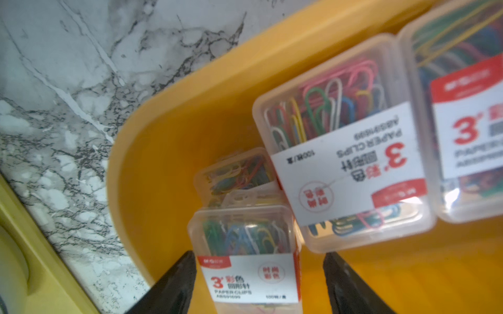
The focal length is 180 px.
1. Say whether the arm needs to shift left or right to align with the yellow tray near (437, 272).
right
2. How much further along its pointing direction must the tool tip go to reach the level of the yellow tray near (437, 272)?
10 millimetres
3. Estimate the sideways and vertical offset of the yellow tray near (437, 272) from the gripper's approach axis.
right by 119 millimetres and down by 27 millimetres
